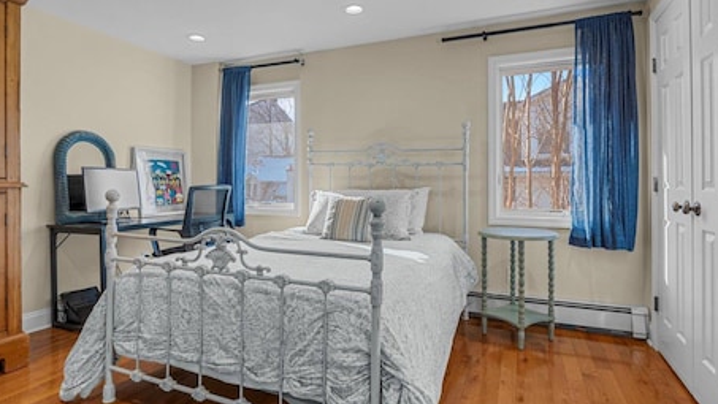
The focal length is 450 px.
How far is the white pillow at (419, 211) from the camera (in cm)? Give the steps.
Opposite edges: (421, 187), (417, 234)
Actual size: about 37.1 cm
Size in pixels = sqrt((421 - 417)^2 + (234 - 187)^2) = 47 px
Distance from the camera = focal length * actual size / size in pixels = 450 * 37.1 / 47 = 355.2 cm
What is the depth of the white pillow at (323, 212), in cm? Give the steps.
Opposite edges: (328, 191), (317, 235)
Actual size: about 35.7 cm
Size in pixels = sqrt((328 - 317)^2 + (235 - 191)^2) = 45 px
Distance from the camera = focal length * actual size / size in pixels = 450 * 35.7 / 45 = 357.0 cm
